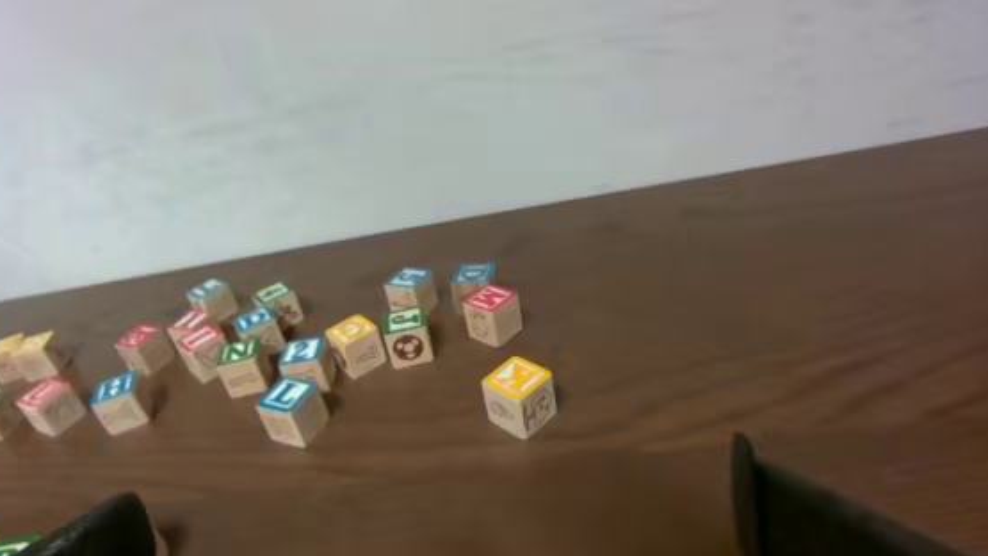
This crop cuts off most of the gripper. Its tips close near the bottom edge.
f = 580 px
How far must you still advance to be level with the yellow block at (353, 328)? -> 11.7 in
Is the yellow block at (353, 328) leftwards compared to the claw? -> yes
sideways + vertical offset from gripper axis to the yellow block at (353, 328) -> left 2.1 in, down 4.1 in
